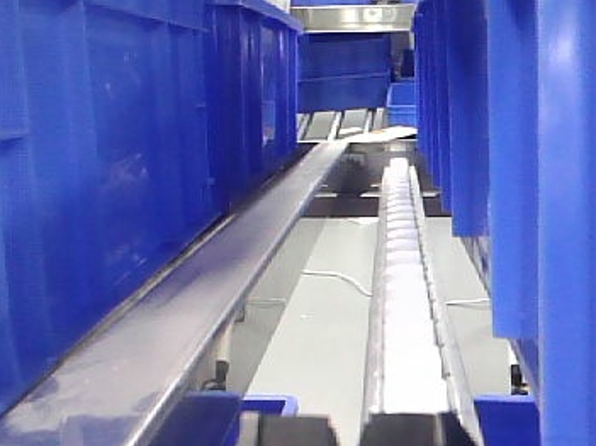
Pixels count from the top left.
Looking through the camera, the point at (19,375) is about 0.283 m away.
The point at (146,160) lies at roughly 0.437 m from the camera.
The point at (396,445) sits 0.098 m from the camera.
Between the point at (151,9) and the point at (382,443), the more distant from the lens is the point at (151,9).
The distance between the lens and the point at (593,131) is 0.178 m.
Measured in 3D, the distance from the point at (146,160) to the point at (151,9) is 0.078 m.
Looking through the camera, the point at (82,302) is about 0.338 m away.
